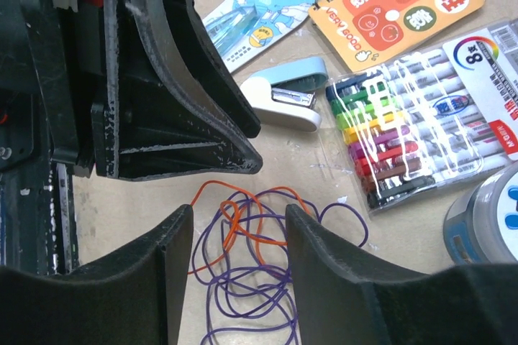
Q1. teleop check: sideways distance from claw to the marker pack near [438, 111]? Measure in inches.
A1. 5.2 inches right

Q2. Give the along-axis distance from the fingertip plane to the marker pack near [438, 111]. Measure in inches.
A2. 3.2 inches

